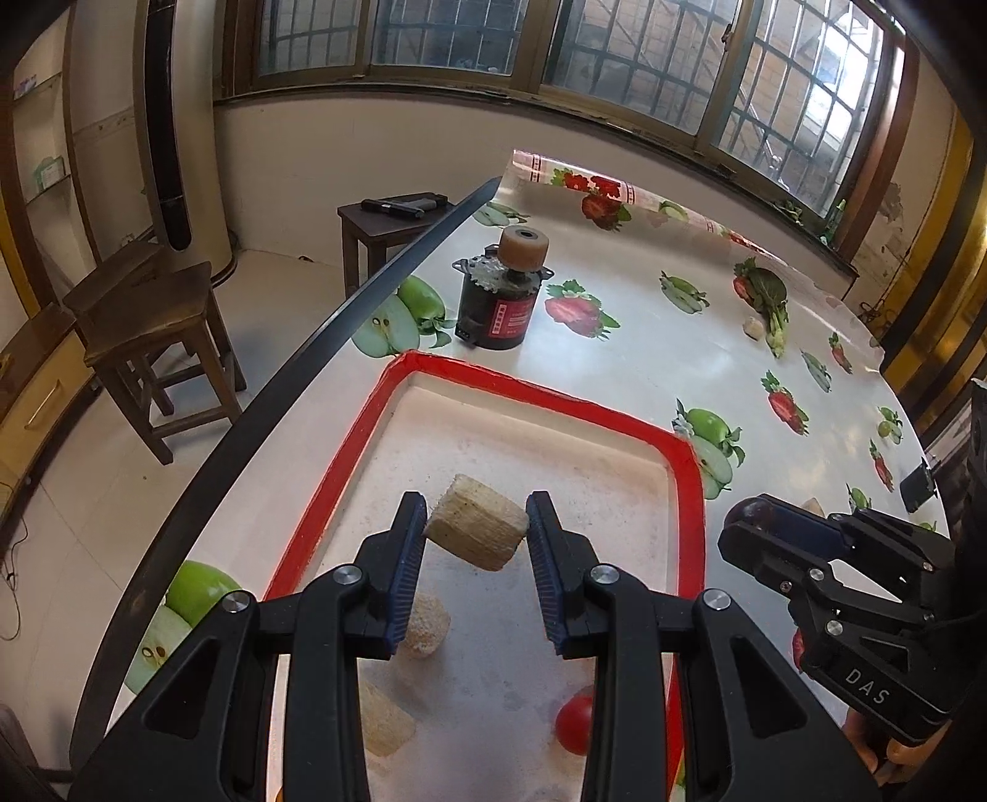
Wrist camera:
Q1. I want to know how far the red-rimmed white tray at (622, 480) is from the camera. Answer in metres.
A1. 0.233 metres.

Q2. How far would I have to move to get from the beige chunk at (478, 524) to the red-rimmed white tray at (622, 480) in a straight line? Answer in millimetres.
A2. 160 millimetres.

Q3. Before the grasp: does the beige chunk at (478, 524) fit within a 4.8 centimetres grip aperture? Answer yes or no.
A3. Yes.

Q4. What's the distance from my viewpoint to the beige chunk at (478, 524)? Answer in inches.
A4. 4.2 inches.

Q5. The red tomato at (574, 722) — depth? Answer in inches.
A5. 4.7 inches.

